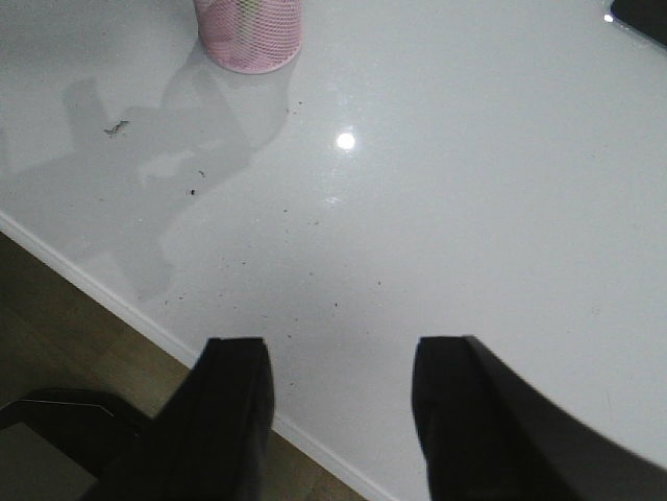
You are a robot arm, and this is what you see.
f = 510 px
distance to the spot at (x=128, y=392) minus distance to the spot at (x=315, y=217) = 64.7 centimeters.
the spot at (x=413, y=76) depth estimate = 41.3 centimeters.
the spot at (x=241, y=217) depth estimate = 35.6 centimeters.
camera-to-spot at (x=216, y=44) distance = 38.5 centimeters.
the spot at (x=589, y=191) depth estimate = 38.7 centimeters.
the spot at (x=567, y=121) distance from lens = 40.9 centimeters.
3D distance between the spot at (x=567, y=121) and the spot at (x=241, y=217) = 26.6 centimeters.
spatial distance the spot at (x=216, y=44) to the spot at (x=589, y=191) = 30.0 centimeters.
